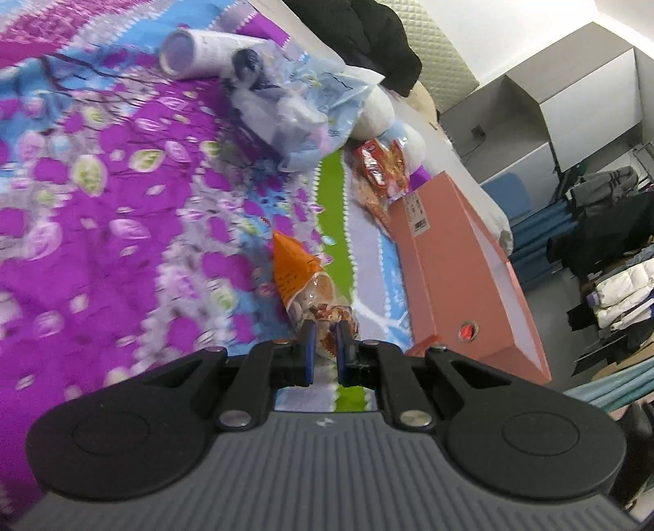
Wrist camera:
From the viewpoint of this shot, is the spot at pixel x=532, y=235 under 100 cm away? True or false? False
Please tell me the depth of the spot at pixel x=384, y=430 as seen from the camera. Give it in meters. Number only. 0.056
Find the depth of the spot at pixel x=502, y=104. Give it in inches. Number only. 73.7
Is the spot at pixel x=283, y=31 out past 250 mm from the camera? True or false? True
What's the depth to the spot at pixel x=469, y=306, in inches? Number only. 12.5
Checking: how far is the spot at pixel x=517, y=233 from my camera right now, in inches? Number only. 93.9
